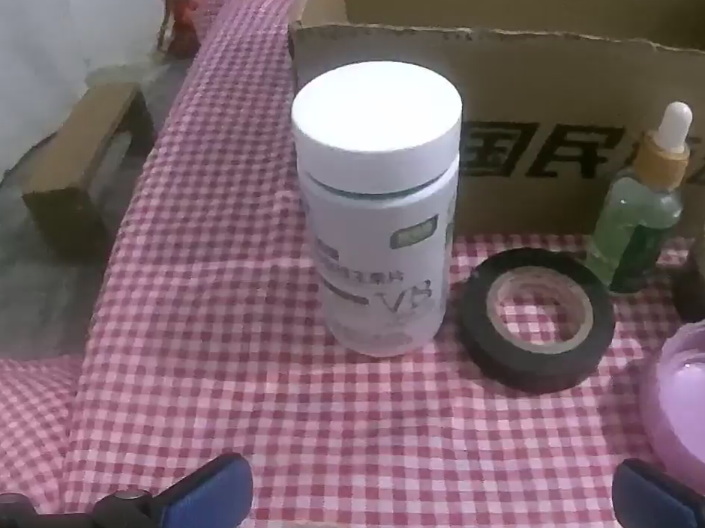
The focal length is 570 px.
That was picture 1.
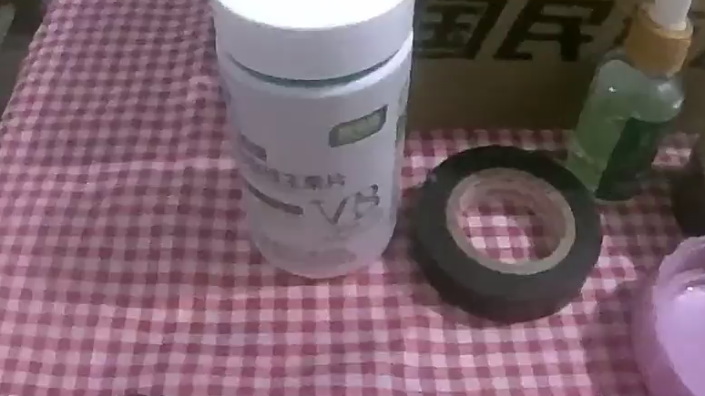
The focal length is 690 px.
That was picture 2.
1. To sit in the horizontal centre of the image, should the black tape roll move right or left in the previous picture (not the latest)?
Left
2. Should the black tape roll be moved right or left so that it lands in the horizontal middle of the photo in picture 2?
Left
